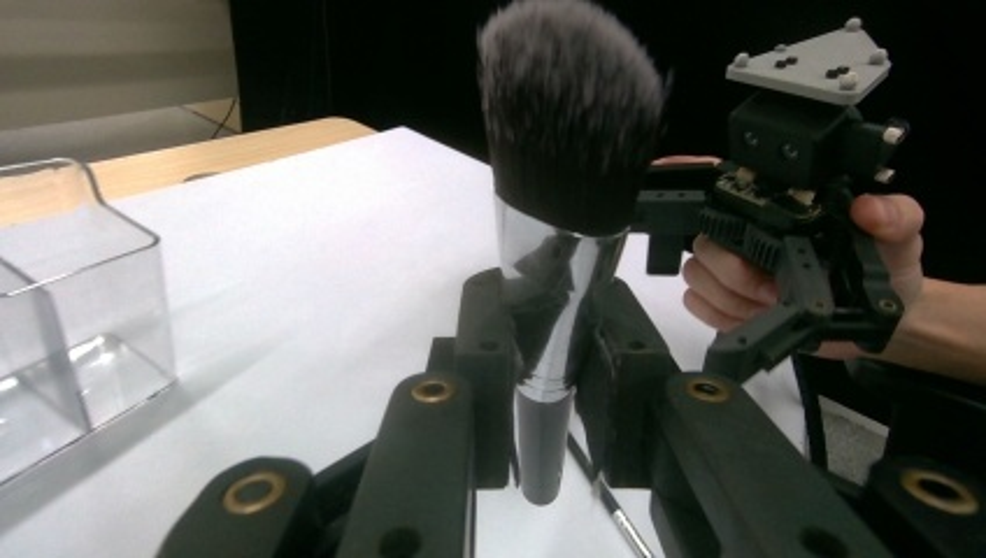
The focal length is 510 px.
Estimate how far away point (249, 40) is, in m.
1.20
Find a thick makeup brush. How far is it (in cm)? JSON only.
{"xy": [570, 115], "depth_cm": 5.9}
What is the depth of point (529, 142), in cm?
6.3
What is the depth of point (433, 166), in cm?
55.4
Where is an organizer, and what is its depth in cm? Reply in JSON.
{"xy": [68, 315], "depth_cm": 18.9}
